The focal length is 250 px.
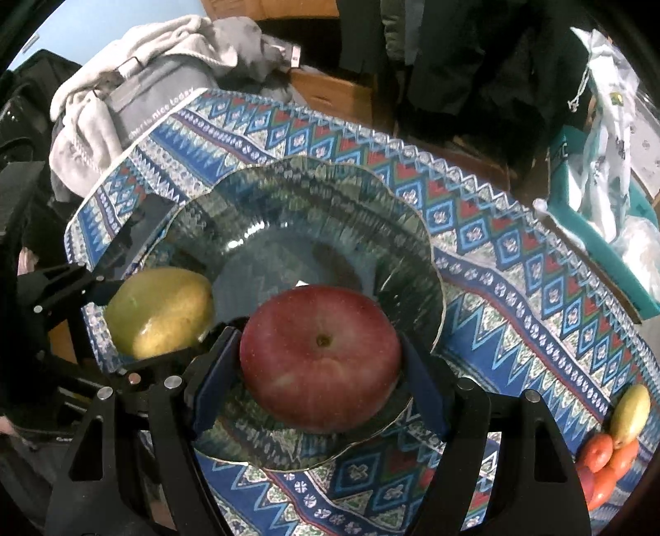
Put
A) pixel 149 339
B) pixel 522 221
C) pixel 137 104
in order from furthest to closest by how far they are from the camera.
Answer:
pixel 137 104
pixel 522 221
pixel 149 339

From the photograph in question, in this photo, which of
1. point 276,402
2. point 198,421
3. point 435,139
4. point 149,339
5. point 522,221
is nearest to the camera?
point 198,421

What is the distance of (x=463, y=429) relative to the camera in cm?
5.0

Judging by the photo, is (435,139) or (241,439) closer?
(241,439)

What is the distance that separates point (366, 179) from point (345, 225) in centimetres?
4.2

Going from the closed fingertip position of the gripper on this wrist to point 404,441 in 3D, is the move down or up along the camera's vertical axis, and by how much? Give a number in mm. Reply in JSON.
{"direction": "down", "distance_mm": 78}

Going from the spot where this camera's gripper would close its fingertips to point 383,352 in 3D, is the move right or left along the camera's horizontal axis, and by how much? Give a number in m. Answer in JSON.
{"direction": "right", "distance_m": 0.023}

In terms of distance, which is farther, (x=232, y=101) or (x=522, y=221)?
(x=232, y=101)

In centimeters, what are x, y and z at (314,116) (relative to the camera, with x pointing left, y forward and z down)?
(0.5, 27.4, -18.4)

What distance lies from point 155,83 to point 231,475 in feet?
1.94

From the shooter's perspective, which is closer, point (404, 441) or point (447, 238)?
point (404, 441)

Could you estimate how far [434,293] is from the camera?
140 millimetres

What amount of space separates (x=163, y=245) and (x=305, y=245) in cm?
14.0

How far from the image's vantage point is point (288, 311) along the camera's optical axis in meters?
0.10

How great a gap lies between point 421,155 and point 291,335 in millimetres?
228

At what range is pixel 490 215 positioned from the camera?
195 millimetres

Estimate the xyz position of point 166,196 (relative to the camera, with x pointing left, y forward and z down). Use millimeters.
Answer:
(209, 293, -96)

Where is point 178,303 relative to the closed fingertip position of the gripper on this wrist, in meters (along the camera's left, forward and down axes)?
(0.086, 0.007, -0.014)

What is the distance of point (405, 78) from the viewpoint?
380mm

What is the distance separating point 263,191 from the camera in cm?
21.9

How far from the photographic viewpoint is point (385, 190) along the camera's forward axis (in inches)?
7.11

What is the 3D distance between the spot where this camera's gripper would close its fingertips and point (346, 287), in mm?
80

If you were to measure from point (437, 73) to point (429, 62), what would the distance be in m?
0.02

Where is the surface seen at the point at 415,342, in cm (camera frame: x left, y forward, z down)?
(-3.9, 9.5, 3.1)

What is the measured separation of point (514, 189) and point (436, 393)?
1.923ft

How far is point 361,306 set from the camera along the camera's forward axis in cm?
10.1

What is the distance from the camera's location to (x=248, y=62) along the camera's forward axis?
1.637 feet
